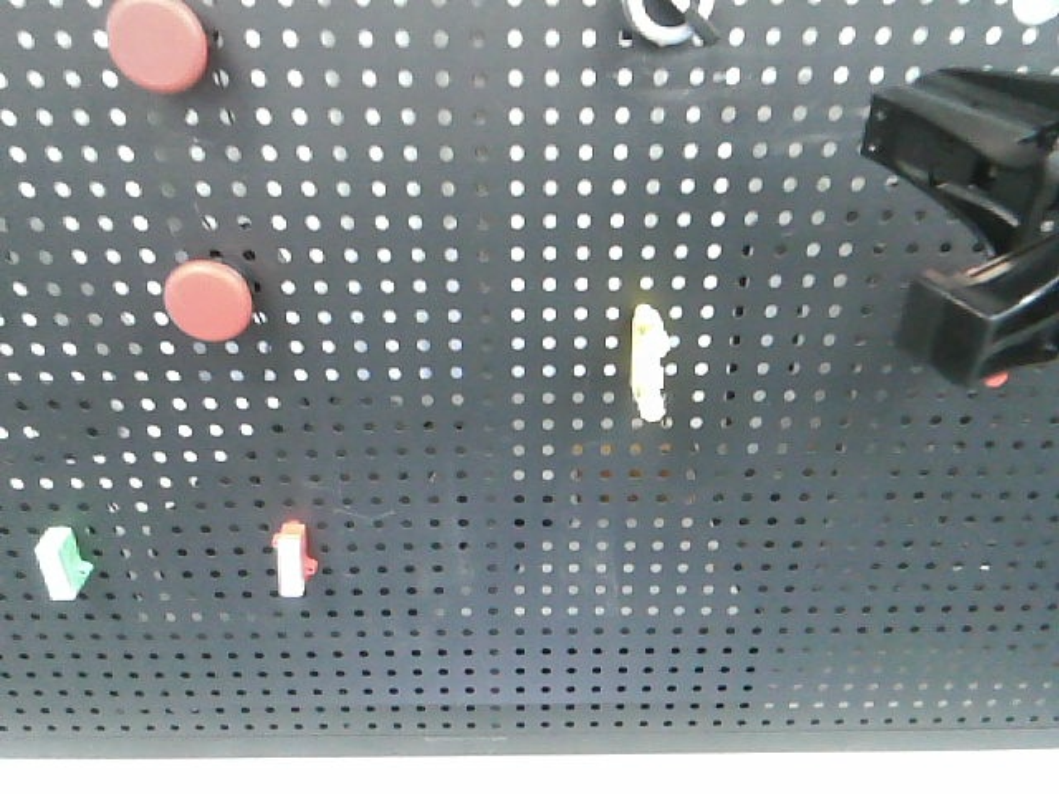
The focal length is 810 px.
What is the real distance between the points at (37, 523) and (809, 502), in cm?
43.1
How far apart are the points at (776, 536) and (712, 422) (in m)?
0.087
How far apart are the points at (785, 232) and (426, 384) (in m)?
0.193
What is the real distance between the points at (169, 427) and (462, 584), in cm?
18.4
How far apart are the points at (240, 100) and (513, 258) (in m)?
0.140
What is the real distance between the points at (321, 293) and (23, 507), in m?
0.215
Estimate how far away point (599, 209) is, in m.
0.381
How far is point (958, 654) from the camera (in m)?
0.504
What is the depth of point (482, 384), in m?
0.423
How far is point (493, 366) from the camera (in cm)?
41.8
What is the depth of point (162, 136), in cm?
36.4
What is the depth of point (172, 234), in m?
0.384
